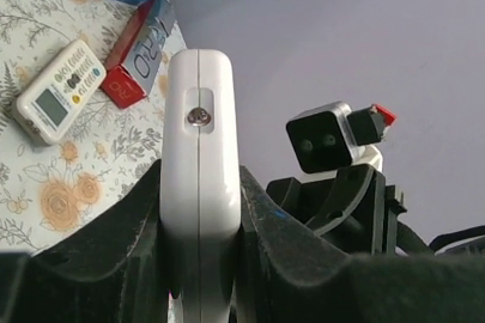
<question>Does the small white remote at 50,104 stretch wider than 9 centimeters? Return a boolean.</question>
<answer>false</answer>
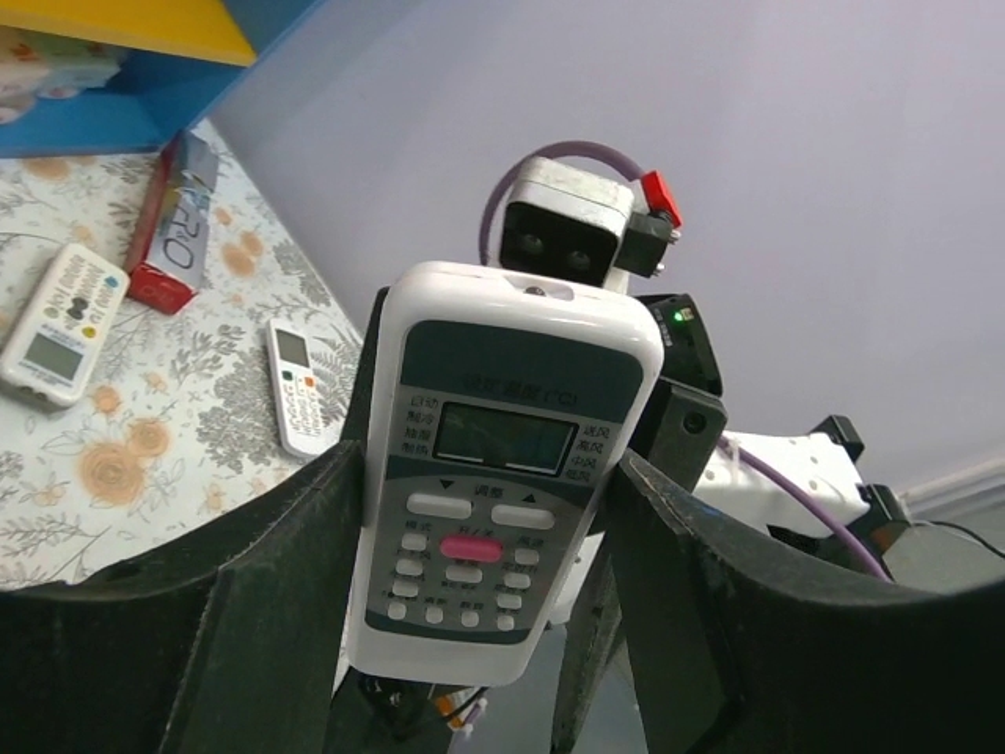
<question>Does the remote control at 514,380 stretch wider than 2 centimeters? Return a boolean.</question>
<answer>true</answer>
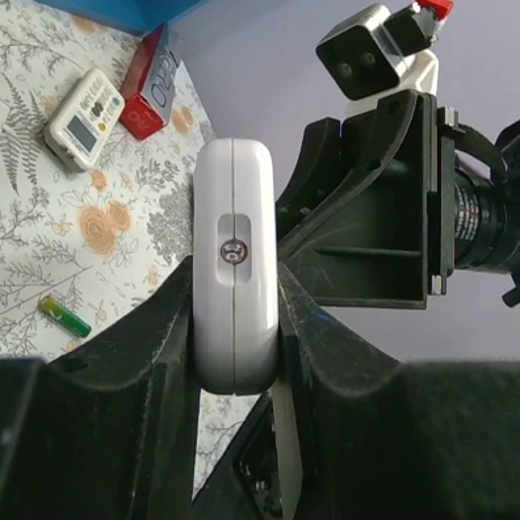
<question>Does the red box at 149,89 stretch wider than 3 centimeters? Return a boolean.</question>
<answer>true</answer>
